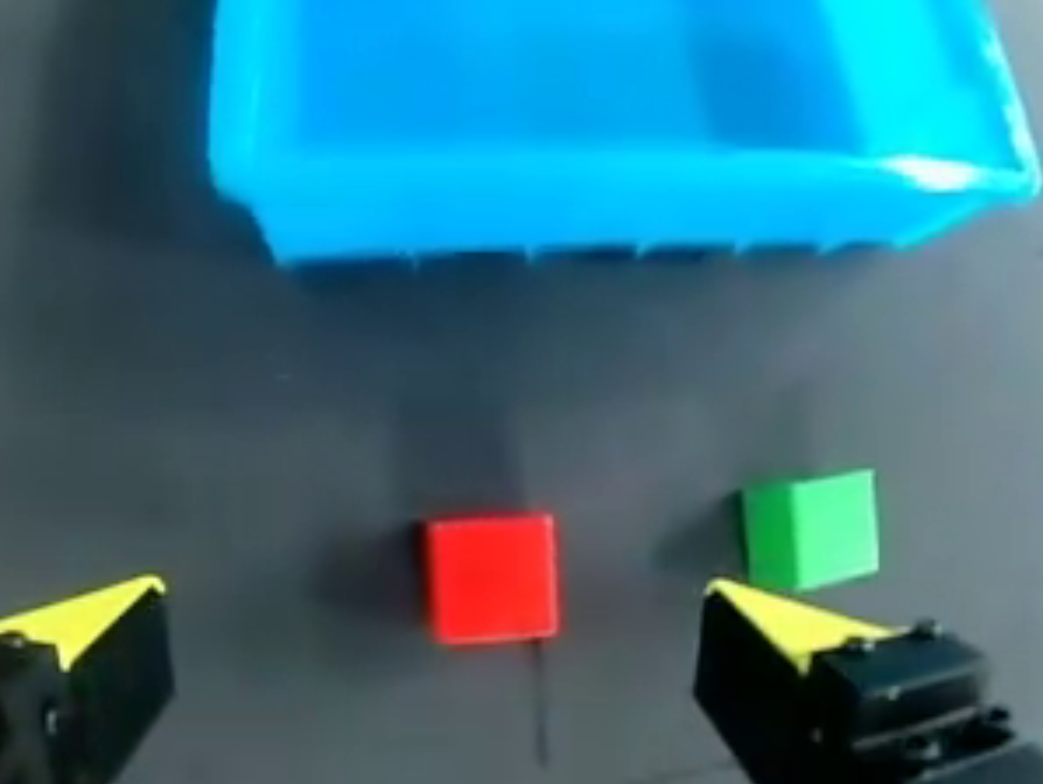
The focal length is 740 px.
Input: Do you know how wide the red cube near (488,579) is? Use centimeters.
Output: 3.1 cm
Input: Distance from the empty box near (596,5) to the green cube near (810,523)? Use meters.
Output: 0.183 m
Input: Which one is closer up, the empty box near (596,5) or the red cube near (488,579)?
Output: The red cube
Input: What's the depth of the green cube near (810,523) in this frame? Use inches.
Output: 6.9 in
